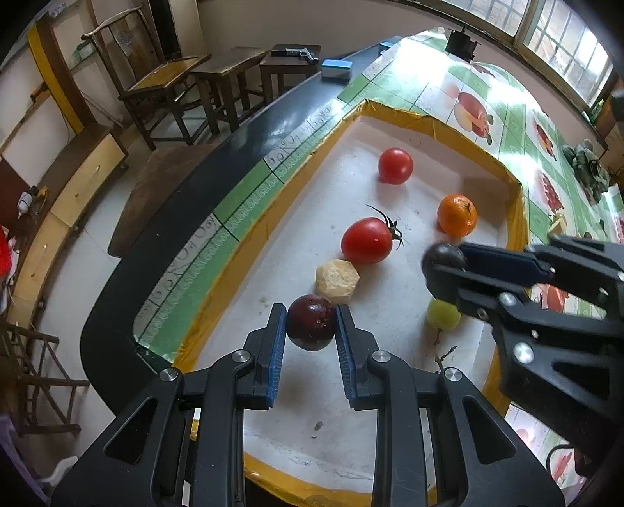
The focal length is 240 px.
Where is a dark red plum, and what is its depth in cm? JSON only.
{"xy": [311, 328], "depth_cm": 10.7}
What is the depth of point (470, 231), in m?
0.164
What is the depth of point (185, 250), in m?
0.135
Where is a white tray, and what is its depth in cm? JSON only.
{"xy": [296, 394], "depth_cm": 13.5}
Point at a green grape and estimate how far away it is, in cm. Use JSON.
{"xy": [443, 315], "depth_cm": 13.7}
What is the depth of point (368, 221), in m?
0.152
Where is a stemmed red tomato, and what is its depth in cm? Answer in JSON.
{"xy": [367, 241], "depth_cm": 14.7}
